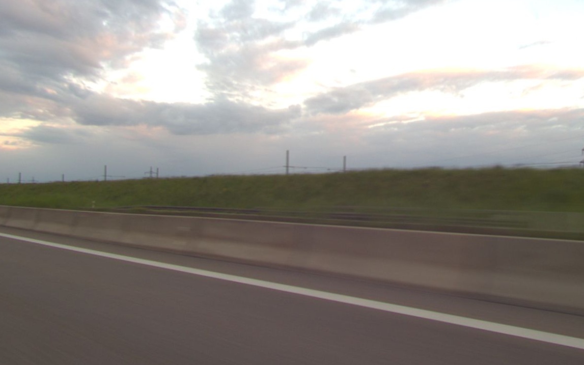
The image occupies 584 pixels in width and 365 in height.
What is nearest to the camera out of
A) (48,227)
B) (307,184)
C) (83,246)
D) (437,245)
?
(437,245)

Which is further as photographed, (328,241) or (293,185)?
(293,185)

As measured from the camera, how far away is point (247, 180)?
52399 millimetres

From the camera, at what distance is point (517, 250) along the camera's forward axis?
627 cm

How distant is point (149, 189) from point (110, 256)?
5353 centimetres

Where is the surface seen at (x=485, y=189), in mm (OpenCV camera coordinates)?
(12355, 420, 31261)

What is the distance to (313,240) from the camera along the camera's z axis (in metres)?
9.02

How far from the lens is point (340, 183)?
137 feet

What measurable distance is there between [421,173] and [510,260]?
31.8 m

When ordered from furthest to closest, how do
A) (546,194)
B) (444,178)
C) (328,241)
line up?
(444,178) > (546,194) > (328,241)

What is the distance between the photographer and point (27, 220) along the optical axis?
802 inches

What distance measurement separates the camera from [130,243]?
1374cm

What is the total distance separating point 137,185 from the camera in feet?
227

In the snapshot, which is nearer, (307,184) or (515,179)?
(515,179)

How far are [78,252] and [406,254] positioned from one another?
9.08 meters

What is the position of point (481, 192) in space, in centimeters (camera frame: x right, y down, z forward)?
(1205, 61, 3116)

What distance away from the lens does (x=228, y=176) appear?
5810cm

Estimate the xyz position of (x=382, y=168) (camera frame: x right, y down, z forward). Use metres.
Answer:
(7.46, -1.13, 41.08)

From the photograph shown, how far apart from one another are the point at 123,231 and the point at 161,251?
2.44 metres

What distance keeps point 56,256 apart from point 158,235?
223 centimetres

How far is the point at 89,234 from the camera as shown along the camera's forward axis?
15852mm

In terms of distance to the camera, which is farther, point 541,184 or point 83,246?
point 541,184

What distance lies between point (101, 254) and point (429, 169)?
29.5m
